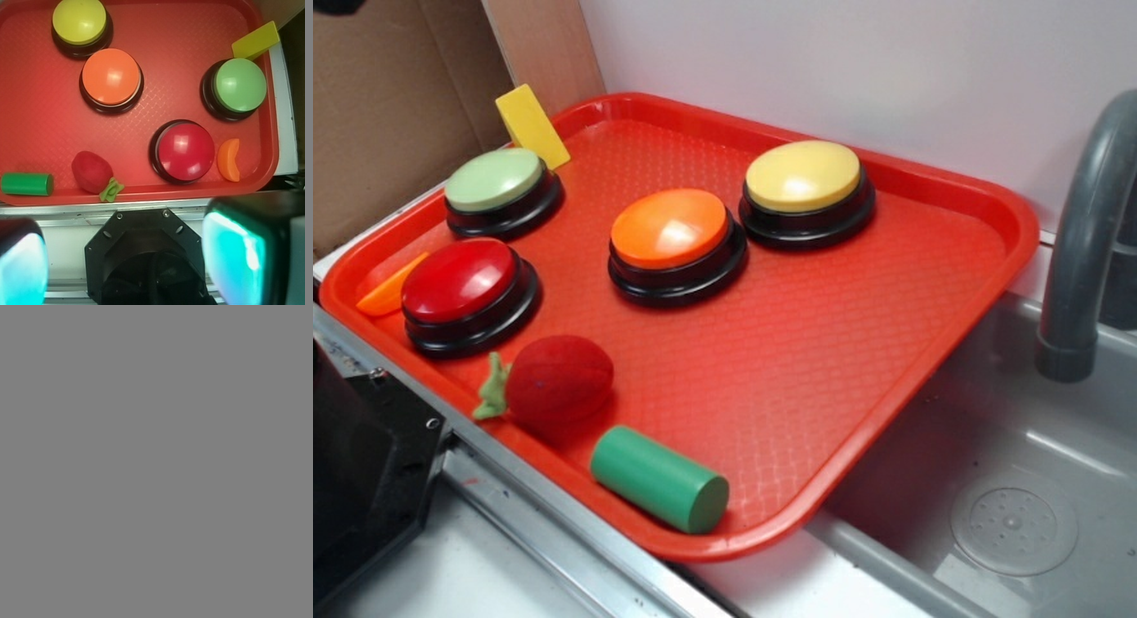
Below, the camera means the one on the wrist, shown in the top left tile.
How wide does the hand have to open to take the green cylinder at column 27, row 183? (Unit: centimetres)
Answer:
2.9 cm
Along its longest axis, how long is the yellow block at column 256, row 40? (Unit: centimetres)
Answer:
6.4 cm
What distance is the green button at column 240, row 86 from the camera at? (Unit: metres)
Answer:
0.260 m
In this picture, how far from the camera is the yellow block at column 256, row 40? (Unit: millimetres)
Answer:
259 mm
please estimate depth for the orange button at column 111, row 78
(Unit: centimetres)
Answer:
26.5 cm
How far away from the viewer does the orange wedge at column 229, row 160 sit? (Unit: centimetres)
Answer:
28.1 cm
